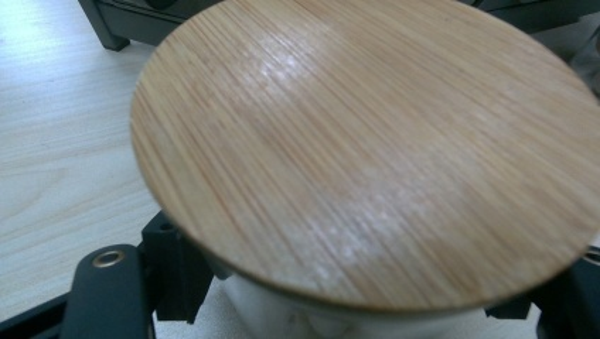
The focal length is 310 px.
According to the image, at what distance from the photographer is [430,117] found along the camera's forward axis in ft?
0.211

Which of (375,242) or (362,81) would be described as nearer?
(375,242)

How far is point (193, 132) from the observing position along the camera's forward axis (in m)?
0.064

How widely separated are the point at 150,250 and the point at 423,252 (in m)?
0.064

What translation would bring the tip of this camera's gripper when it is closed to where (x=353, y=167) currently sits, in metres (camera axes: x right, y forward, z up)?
(0.000, -0.055, 0.007)

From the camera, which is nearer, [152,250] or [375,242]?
[375,242]

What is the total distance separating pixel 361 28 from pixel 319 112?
33mm

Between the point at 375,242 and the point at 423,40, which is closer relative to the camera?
the point at 375,242

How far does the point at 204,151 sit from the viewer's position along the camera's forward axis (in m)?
0.061

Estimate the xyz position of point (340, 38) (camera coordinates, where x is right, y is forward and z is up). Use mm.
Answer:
(11, 80, 34)

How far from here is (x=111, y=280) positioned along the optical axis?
0.211ft

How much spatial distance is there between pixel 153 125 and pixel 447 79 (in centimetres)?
6.7

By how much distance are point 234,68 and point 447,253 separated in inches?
2.38

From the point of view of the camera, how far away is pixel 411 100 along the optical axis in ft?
0.220

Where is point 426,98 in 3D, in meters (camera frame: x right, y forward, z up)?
(0.028, 0.067, 0.016)

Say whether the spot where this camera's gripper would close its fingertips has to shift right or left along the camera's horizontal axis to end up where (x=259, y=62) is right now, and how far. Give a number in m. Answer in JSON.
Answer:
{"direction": "left", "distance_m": 0.020}

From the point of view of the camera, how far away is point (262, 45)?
79 millimetres

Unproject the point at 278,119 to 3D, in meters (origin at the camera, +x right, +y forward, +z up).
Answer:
(-0.004, 0.065, 0.010)

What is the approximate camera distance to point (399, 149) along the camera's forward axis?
0.060 meters

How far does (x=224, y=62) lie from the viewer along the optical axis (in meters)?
0.076

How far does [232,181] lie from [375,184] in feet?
0.086

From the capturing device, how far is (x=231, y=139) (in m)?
0.062

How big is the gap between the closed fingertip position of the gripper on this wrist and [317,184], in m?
0.057

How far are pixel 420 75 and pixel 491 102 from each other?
1.6 cm
